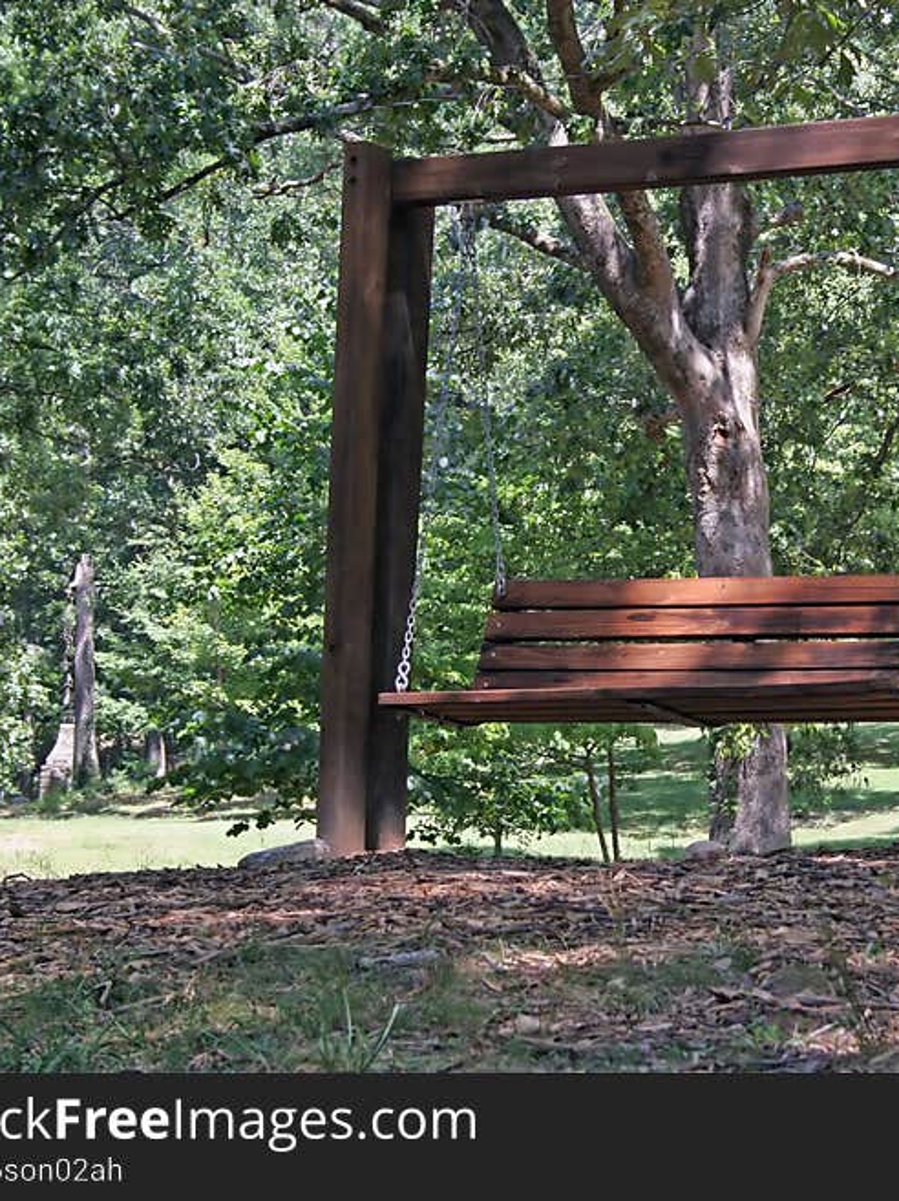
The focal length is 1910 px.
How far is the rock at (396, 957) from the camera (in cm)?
478.9
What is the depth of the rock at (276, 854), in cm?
700.8
